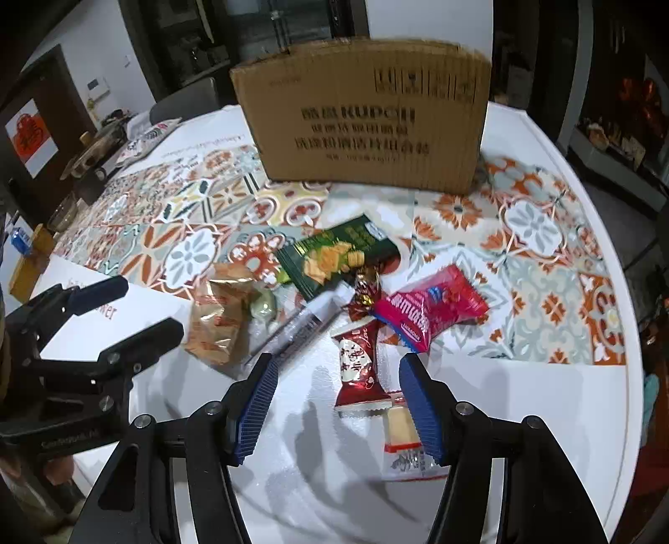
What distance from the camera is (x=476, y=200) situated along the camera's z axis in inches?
9.36

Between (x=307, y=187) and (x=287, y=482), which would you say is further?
(x=307, y=187)

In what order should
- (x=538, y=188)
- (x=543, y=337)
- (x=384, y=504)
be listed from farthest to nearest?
(x=538, y=188) → (x=543, y=337) → (x=384, y=504)

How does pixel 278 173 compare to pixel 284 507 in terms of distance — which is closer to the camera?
pixel 284 507

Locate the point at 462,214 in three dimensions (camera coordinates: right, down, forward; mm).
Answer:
(124, -74, 230)

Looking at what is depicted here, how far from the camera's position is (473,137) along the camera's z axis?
0.18 m

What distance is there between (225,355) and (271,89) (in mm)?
231

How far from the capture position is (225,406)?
0.254 ft

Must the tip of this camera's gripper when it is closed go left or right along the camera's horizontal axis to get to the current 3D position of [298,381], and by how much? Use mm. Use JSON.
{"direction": "left", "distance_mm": 29}

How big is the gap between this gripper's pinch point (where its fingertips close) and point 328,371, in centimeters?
4.8

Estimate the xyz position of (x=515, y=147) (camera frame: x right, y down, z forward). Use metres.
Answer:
(0.285, -0.227, 0.295)

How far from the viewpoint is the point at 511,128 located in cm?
33.4

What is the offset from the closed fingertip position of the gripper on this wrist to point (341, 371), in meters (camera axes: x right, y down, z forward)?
(0.001, 0.016, 0.027)

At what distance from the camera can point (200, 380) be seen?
0.18 m

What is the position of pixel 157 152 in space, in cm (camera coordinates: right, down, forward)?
(-50.7, -38.1, 51.4)

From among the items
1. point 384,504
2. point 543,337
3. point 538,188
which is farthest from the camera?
point 538,188

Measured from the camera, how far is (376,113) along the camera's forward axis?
186 mm

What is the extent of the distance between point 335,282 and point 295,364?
0.215 ft

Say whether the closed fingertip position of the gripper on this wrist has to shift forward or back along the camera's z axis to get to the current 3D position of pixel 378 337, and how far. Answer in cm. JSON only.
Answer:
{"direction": "forward", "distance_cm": 5.1}

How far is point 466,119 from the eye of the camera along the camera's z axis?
0.536 feet

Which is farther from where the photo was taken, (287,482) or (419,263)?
(419,263)

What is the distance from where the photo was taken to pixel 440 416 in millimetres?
74

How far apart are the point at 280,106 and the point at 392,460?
0.975 ft

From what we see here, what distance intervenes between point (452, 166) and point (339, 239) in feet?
0.44

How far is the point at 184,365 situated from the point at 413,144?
0.28 metres

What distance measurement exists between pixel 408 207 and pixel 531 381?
0.19 meters

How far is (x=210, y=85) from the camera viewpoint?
60.9 cm
